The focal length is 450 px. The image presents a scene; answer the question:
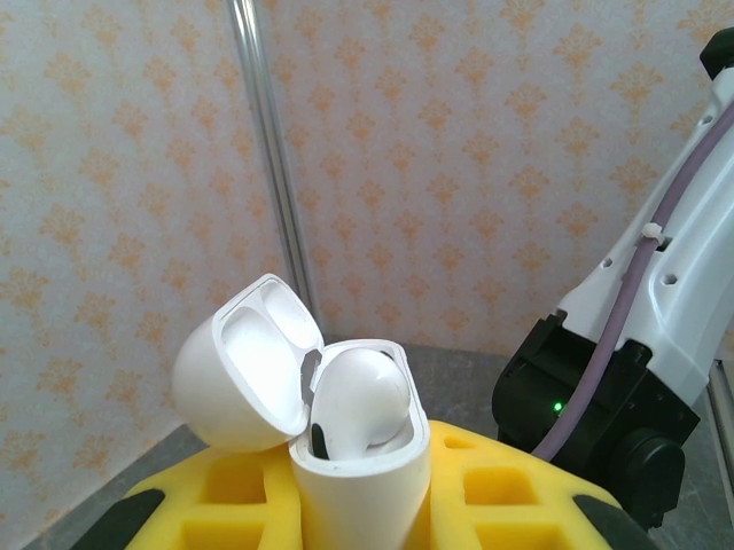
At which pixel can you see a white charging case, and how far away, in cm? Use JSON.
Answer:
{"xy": [365, 470], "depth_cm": 5.8}

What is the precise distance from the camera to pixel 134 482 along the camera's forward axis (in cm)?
60.8

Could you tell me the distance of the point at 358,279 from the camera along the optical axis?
3.059 ft

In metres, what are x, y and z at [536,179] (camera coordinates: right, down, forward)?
(0.271, -0.150, 0.698)

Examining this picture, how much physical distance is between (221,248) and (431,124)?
1.400 feet

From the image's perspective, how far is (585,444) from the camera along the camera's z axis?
19.6 centimetres

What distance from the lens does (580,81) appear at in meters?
0.62

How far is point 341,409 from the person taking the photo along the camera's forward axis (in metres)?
0.06

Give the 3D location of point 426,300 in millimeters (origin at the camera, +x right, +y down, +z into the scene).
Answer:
(124, 48, 870)

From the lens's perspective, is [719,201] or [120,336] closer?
[719,201]

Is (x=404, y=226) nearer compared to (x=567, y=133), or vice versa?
(x=567, y=133)

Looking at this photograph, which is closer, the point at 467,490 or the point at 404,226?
the point at 467,490

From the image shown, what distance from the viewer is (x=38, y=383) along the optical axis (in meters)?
0.57

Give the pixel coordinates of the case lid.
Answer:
[243,364]

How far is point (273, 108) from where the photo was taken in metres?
0.87

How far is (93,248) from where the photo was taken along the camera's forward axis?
0.62 meters

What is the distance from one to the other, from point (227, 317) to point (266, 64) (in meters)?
0.90

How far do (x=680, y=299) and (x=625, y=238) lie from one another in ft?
0.15

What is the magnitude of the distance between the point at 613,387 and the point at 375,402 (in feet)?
0.58
